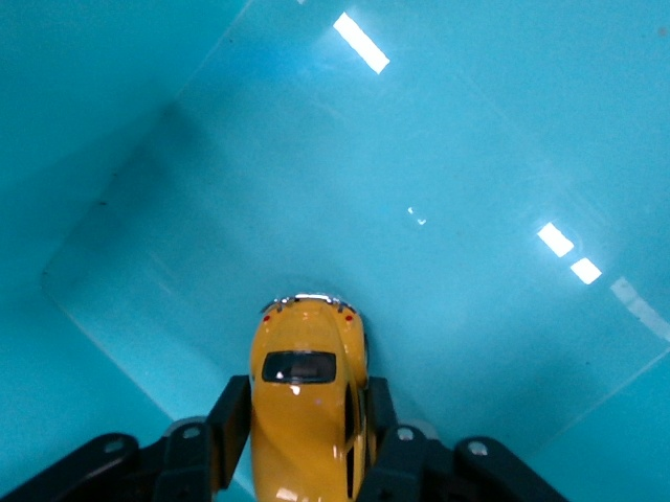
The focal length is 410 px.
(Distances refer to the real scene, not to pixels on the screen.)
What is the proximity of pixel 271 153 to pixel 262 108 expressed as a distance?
0.063ft

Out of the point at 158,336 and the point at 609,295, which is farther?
the point at 158,336

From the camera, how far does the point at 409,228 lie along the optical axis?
0.170m

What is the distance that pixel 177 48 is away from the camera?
6.21 inches

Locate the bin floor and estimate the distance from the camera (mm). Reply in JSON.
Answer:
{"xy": [419, 157], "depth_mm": 165}

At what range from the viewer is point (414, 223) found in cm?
16.9

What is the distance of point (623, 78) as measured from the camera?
152 mm

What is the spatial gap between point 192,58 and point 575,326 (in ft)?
0.634

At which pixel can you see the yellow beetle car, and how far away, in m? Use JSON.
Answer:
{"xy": [307, 388], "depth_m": 0.141}

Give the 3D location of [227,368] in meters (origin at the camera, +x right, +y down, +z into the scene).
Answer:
(-0.051, 0.054, 0.188)

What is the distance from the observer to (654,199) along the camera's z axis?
156mm

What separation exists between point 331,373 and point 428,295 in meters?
0.056

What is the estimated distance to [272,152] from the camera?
0.173 metres

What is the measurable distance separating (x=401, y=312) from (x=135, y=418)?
12.7 cm

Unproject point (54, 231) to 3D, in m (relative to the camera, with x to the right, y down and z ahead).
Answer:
(-0.128, -0.010, 0.182)

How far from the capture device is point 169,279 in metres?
0.187

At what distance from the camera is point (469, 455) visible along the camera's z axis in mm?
104

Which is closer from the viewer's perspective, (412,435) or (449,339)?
(412,435)

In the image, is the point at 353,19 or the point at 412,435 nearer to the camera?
the point at 412,435
